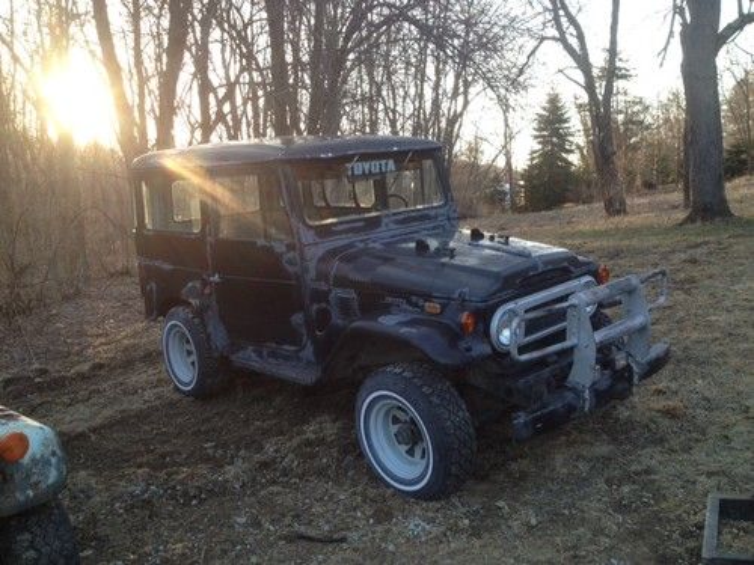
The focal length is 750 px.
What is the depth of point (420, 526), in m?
3.92
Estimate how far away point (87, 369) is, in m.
7.67
